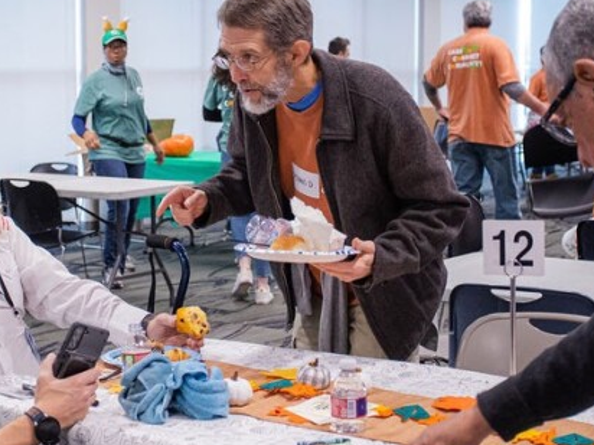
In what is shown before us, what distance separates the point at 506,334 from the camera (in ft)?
9.81

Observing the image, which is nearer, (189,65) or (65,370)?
(65,370)

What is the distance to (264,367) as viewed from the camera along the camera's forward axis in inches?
100

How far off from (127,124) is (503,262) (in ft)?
19.8

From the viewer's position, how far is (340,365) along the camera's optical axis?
2538 mm

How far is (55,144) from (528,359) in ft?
26.4

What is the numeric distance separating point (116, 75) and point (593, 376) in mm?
7178

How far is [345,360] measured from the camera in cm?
257

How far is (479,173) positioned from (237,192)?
564 cm

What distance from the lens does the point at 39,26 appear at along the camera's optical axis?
10174 millimetres

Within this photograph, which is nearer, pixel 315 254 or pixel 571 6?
pixel 571 6

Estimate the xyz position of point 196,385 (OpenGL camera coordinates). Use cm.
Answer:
(-19, -31, -220)

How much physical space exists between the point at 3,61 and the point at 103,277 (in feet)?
8.83

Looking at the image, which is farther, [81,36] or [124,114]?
[81,36]

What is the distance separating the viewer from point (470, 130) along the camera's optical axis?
8.21 meters

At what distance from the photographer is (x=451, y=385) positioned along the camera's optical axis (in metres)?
2.41

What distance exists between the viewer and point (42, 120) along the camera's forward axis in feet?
33.8

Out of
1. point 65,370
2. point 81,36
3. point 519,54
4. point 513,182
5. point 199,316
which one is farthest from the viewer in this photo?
point 519,54

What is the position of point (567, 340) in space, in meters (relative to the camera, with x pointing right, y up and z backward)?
(0.36, -0.16, -1.60)

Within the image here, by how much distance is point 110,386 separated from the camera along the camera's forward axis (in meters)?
2.40

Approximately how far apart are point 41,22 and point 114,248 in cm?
299

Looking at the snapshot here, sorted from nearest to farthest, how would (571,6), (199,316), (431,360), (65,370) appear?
(571,6) < (65,370) < (199,316) < (431,360)

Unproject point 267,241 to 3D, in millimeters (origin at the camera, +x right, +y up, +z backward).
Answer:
(-67, -42, -2604)
